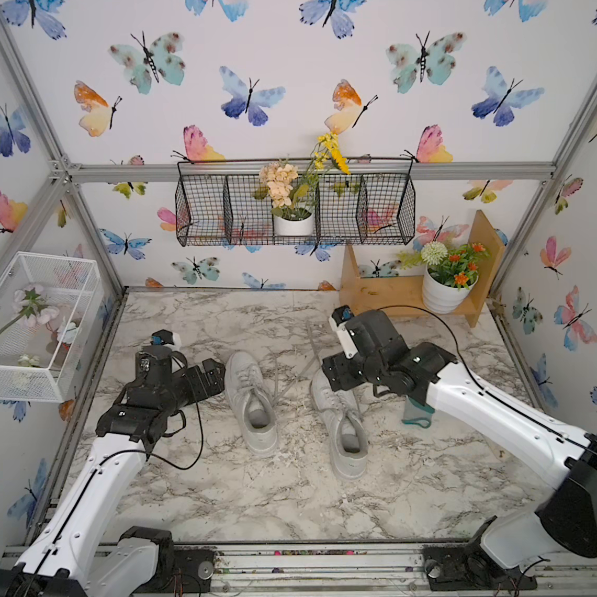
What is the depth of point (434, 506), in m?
0.83
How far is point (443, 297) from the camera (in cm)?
102.4
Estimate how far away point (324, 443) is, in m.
0.92
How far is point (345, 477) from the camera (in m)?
0.84
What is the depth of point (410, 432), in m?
0.94
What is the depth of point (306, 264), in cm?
116.1
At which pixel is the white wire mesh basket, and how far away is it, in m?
(51, 306), 0.766 m
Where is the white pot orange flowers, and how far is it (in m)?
(450, 272), 0.999 m
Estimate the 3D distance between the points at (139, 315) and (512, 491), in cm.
105.3
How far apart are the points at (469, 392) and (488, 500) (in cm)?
47.3
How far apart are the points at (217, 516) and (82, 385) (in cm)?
53.6
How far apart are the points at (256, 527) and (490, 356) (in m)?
0.75
